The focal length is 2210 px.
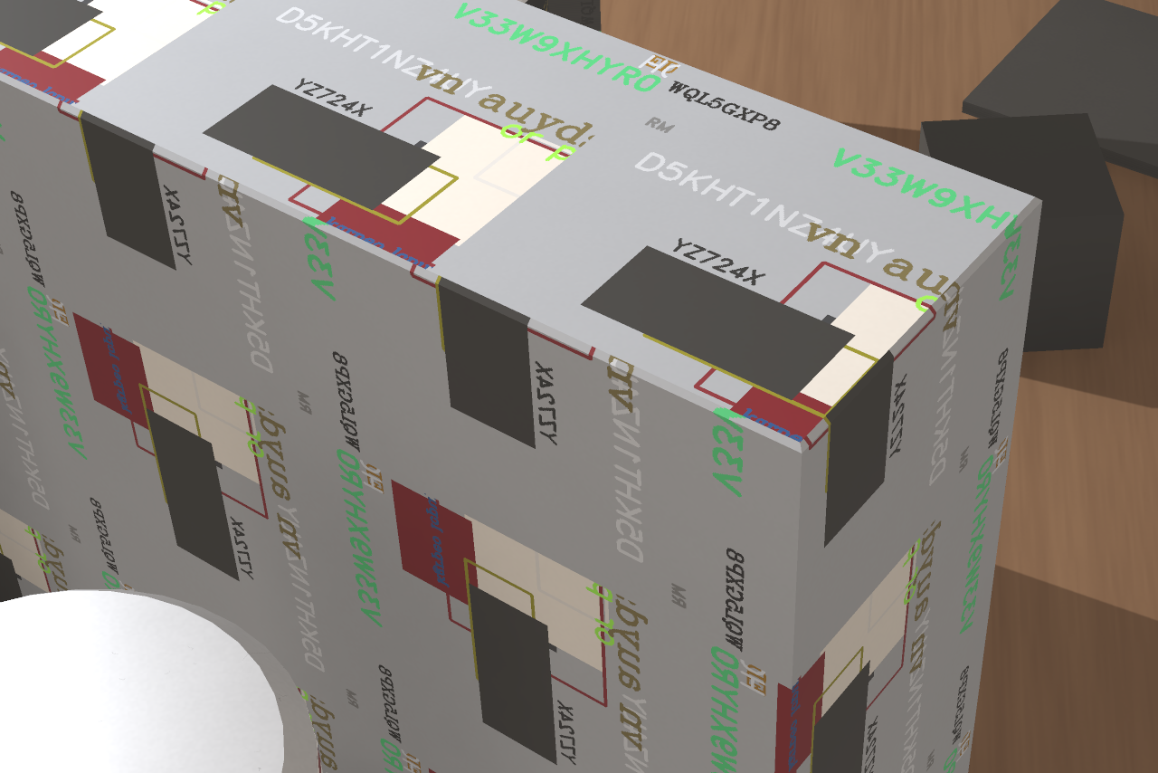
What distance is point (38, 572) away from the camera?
435 millimetres

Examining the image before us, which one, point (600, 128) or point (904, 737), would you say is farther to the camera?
point (904, 737)

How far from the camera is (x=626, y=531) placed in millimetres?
302

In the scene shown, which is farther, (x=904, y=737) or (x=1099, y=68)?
(x=1099, y=68)

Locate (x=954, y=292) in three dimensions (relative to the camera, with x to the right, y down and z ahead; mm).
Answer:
(50, -12, 291)

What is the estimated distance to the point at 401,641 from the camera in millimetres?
359

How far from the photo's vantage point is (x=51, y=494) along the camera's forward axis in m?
0.41

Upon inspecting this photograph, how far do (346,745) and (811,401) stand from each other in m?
0.15

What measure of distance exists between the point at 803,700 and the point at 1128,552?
0.18m

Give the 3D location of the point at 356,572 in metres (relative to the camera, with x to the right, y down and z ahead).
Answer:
(-0.036, 0.030, 0.355)

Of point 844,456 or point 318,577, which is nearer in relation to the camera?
point 844,456

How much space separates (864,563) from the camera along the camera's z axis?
0.30 m

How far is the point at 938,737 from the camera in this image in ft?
1.20

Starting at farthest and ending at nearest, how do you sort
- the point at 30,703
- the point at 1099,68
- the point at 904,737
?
the point at 1099,68 > the point at 904,737 > the point at 30,703

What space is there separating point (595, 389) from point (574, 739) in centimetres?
7.7

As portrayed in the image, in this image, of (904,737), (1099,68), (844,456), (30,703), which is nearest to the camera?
(844,456)

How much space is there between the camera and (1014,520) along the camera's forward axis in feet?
1.56

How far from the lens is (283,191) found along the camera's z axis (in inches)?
12.28

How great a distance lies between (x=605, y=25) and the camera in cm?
62.7

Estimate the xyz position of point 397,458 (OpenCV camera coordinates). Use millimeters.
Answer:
(-27, 11, 328)

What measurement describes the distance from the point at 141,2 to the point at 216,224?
1.96 inches

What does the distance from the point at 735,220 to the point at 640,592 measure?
0.05 m
